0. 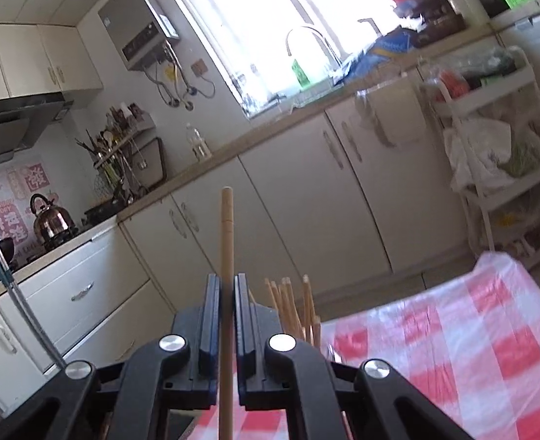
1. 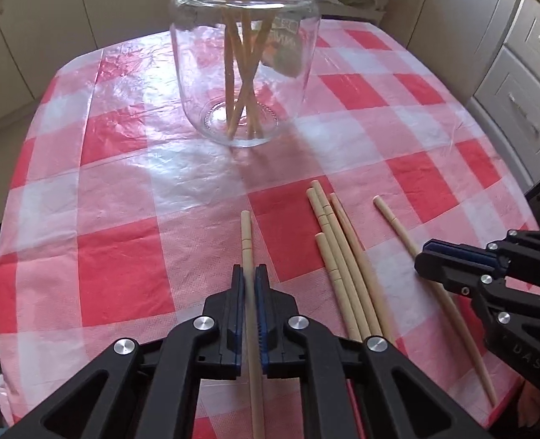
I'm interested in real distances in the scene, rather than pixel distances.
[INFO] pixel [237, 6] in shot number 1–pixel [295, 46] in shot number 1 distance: 4cm
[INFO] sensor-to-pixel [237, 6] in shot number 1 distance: 8cm
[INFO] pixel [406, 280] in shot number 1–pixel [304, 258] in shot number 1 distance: 7cm
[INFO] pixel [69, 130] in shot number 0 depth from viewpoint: 175cm
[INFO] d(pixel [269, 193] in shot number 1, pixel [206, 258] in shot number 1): 5cm
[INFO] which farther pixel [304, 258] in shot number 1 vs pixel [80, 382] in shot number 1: pixel [304, 258] in shot number 1
